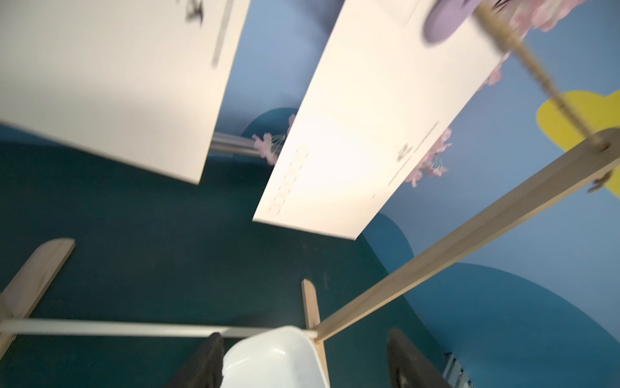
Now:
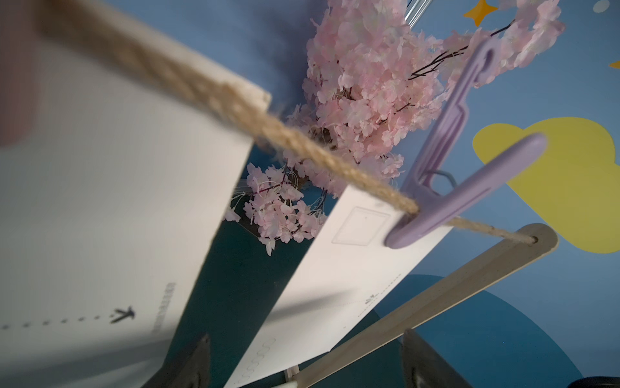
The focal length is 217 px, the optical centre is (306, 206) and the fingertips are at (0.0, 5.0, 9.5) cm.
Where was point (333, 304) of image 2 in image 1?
[366, 132]
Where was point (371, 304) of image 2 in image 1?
[404, 167]
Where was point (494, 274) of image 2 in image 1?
[549, 193]
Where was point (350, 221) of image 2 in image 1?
out of view
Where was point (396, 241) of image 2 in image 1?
[435, 19]
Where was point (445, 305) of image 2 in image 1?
[486, 234]
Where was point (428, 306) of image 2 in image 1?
[467, 238]
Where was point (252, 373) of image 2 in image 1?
[278, 212]
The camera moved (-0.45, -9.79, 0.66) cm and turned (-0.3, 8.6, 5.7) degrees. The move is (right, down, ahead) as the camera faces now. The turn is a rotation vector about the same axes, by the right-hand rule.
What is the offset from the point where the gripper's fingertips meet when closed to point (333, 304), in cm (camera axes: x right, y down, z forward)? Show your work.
Match in image 1: (366, 132)
Lens distortion: small
Without the rotation = (366, 132) rotated by (0.3, -8.6, -5.7) degrees = (325, 129)
Parallax in y = 129 - 304 = -175 px
Pixels from centre = 129 - 206 = -77 px
Depth = (focal length * move down - pixels from centre * move ahead) / parallax = (217 * (-9.79) - (-77) * 0.66) / (-175) = (-2124.43 - (-50.82)) / (-175) = -2073.61 / (-175) = 11.8 cm
Right of the camera ≈ 1.4 cm
Down from the camera ≈ 5.0 cm
From the fingertips = (right, down, depth) - fingertips = (1.4, 5.0, 11.8) - (0.0, 5.0, 9.5) = (1.4, 0.0, 2.3) cm
Between the fingers? no
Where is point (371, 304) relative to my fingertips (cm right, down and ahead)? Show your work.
Match in image 1: (404, 167)
Lens distortion: small
Without the rotation = (404, 167) rotated by (0.3, -8.6, -5.7) degrees = (363, 160)
Parallax in y = 160 - 304 = -144 px
Pixels from centre = 160 - 206 = -46 px
Depth = (focal length * move down - pixels from centre * move ahead) / parallax = (217 * (-9.79) - (-46) * 0.66) / (-144) = (-2124.43 - (-30.36)) / (-144) = -2094.07 / (-144) = 14.5 cm
Right of the camera ≈ 4.4 cm
Down from the camera ≈ 6.1 cm
From the fingertips = (right, down, depth) - fingertips = (4.4, 6.1, 14.5) - (0.0, 5.0, 9.5) = (4.4, 1.1, 5.0) cm
Between the fingers? no
